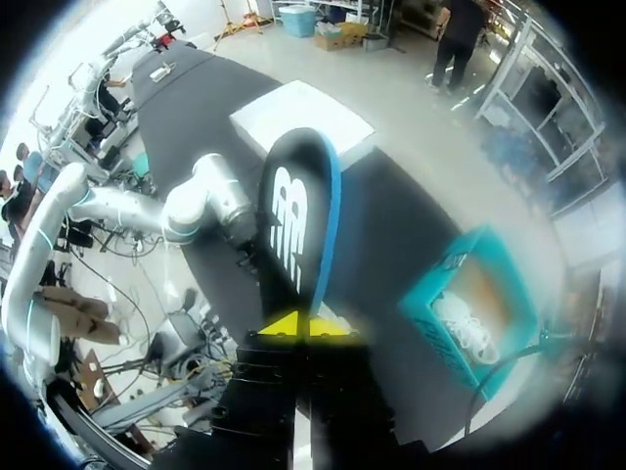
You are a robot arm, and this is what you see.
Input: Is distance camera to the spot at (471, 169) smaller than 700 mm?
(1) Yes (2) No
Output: (2) No
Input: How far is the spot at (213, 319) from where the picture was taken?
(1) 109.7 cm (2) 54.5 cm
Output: (1) 109.7 cm
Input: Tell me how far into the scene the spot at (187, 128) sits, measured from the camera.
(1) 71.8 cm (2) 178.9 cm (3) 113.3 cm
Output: (1) 71.8 cm
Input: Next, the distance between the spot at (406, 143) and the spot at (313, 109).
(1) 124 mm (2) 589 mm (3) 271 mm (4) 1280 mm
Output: (4) 1280 mm
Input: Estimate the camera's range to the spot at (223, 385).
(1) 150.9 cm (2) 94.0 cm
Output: (2) 94.0 cm
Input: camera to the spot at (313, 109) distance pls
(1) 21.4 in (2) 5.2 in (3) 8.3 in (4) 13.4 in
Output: (1) 21.4 in
